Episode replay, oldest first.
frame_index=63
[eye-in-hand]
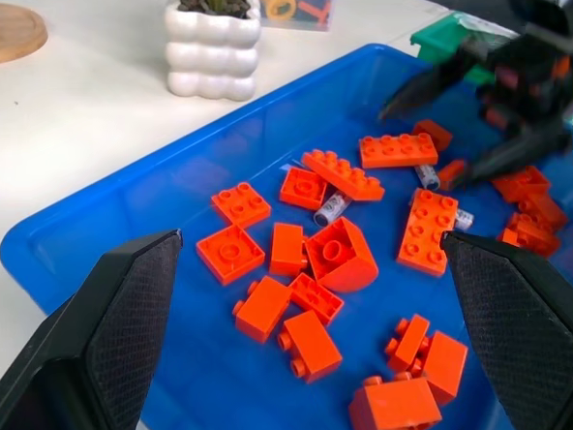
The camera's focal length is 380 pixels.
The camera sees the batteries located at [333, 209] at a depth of 10 in.
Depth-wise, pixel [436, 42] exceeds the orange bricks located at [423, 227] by 3 in.
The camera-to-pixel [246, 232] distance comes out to 9 in.
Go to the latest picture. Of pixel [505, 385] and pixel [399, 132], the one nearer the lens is pixel [505, 385].
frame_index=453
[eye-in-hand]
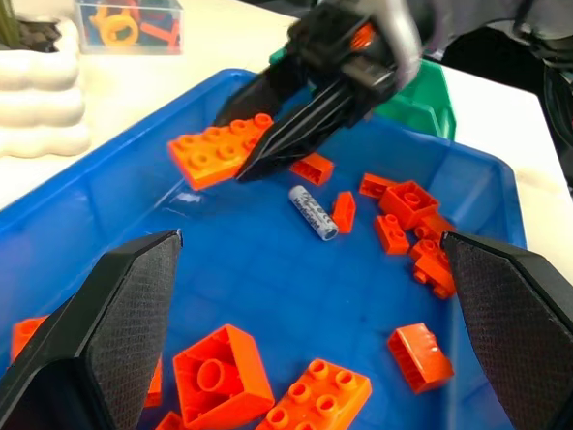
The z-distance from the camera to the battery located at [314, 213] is 10 in.
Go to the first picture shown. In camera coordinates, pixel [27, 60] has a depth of 15 in.
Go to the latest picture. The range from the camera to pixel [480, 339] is 3 in.
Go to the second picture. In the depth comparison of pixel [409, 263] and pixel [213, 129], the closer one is pixel [213, 129].
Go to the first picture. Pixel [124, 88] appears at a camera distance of 14 in.
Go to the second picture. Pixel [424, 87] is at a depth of 15 in.
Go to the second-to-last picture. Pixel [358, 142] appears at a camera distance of 13 in.
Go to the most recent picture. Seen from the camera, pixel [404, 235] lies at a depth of 10 in.
